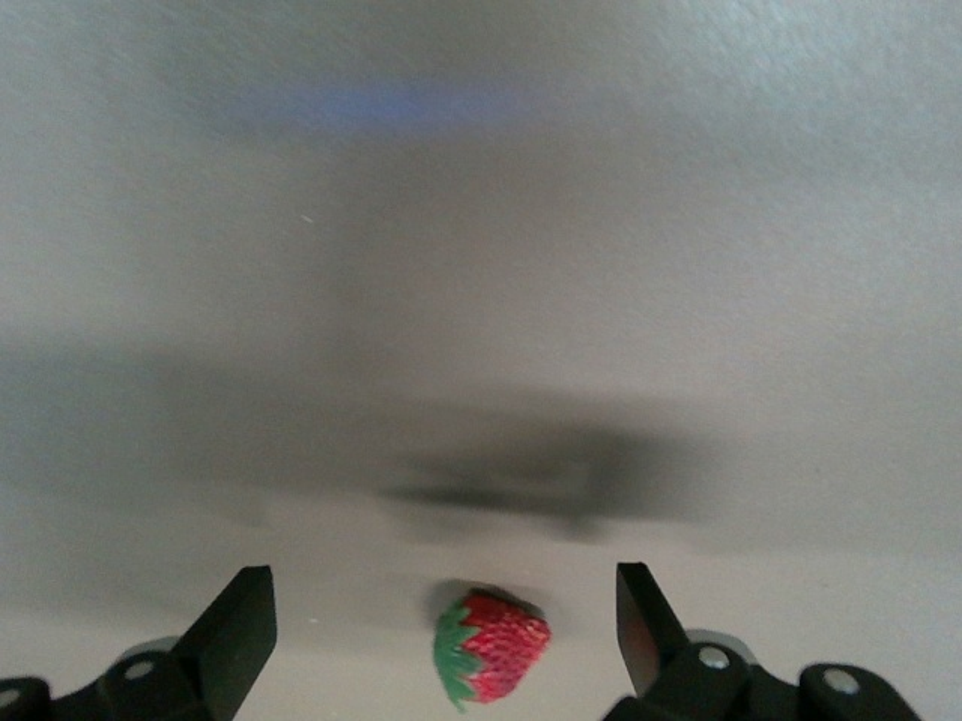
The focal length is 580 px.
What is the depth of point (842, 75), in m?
0.11
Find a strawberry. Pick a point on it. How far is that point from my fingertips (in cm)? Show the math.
Where the fingertips would meet: pixel (446, 574), depth: about 16.4 cm
Strawberry: pixel (492, 637), depth: about 18.1 cm
Forward = object depth - fingertip depth = 18.1 - 16.4 = 1.7 cm
Right of the fingertips: about 1.3 cm
Down from the fingertips: about 2.6 cm
Straight-line distance = sqrt(forward^2 + right^2 + down^2) = sqrt(1.7^2 + 1.3^2 + 2.6^2) = 3.4 cm
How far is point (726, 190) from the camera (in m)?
0.12
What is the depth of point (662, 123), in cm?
11.5
